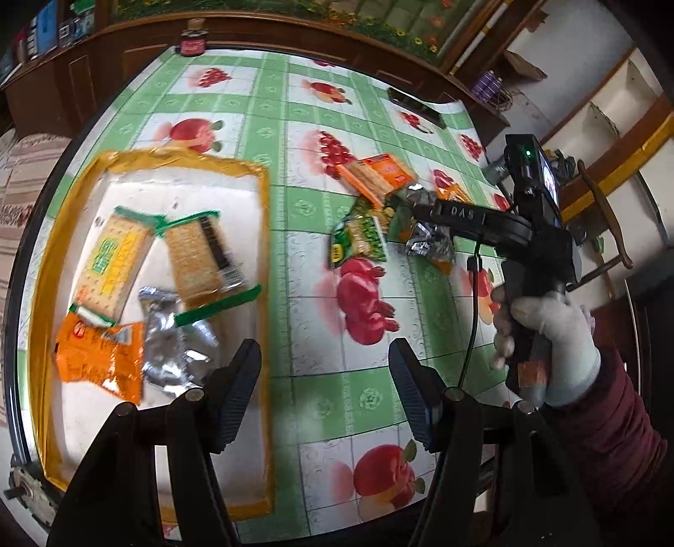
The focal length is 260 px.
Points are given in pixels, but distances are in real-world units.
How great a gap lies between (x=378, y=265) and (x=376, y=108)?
1.193 ft

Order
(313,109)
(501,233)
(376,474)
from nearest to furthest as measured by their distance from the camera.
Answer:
(501,233) < (376,474) < (313,109)

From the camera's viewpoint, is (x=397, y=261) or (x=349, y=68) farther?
(x=349, y=68)

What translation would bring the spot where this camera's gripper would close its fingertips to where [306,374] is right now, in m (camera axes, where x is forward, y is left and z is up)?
(0.072, 0.015, -0.046)

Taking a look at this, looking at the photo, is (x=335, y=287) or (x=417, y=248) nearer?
(x=335, y=287)

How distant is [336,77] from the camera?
445 millimetres

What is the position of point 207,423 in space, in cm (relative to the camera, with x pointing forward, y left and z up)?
(6.7, 3.7, -4.7)

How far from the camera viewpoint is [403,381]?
0.095 m

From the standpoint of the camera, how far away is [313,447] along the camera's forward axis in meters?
0.179

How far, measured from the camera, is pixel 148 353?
5.64 inches

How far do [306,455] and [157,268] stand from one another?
19.9cm

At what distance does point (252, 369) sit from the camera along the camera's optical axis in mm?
105

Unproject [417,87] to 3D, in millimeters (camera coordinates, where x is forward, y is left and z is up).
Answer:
(1137, -537, 1089)

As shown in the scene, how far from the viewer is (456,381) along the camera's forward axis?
0.248 m

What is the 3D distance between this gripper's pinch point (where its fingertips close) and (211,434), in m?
0.076

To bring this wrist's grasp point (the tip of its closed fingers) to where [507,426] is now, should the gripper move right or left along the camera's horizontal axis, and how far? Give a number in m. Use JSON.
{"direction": "right", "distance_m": 0.061}

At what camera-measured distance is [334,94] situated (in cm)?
40.3

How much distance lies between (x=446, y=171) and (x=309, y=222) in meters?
0.323

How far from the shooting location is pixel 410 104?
1.595 ft

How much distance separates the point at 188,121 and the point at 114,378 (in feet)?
1.019

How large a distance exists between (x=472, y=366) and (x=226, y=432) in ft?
0.959

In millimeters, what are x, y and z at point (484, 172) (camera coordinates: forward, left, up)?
(491, -376, 243)

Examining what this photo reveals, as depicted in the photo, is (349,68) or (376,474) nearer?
(376,474)

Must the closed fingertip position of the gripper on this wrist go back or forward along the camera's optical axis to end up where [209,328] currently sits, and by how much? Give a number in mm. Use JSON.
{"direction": "forward", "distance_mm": 36}

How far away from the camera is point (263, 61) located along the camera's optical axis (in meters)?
0.392

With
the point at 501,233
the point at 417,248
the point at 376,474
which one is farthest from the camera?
the point at 417,248

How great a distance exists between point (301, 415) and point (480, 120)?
1.800 m
